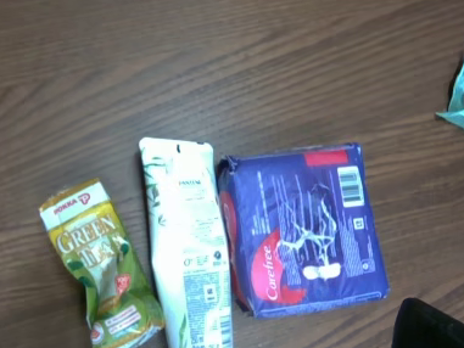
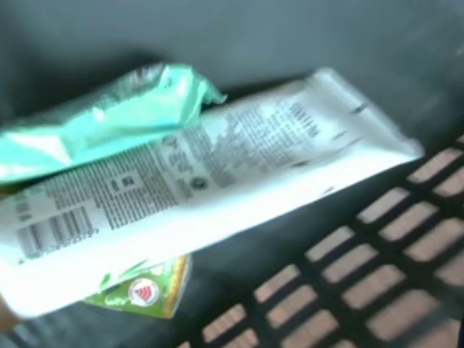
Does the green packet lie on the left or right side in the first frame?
left
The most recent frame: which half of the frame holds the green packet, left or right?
left
